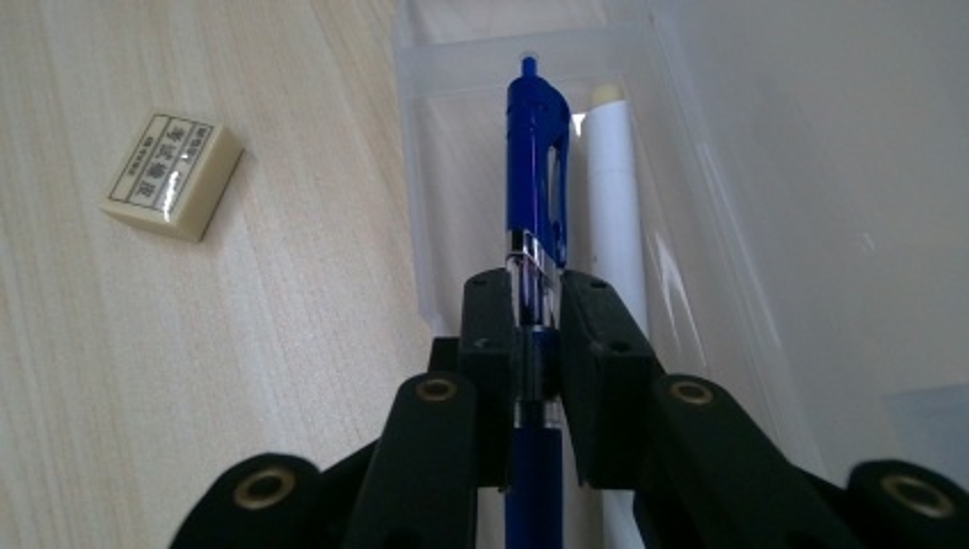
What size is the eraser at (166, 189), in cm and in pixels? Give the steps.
Real size ≈ 3.2 cm
Endpoints: (146, 230), (200, 121)
Size in pixels = √((200 - 146)² + (230 - 121)²) = 122 px
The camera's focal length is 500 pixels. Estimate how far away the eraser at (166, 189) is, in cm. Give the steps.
Distance = focal length · real size / size in pixels = 500 · 3.2 / 122 = 13.1 cm
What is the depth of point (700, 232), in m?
0.138
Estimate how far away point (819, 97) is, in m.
0.153
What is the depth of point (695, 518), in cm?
5.2
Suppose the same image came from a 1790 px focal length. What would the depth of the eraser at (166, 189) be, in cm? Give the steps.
Distance = focal length · real size / size in pixels = 1790 · 3.2 / 122 = 47.0 cm
